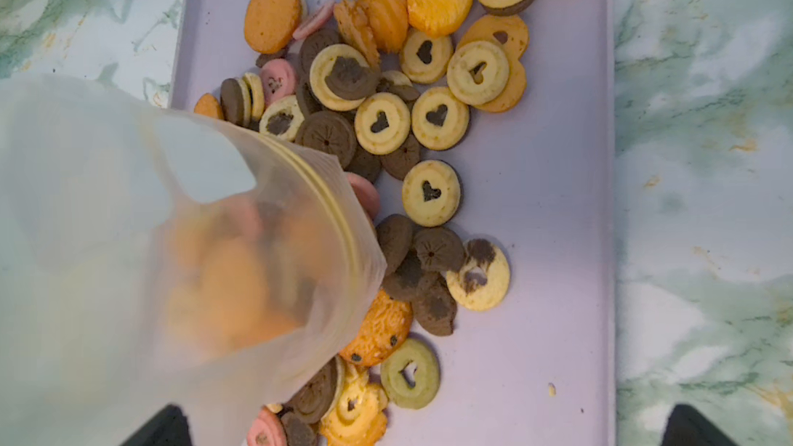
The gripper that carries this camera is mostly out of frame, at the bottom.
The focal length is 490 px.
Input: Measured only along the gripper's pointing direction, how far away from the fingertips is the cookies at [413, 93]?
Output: 17.8 centimetres.
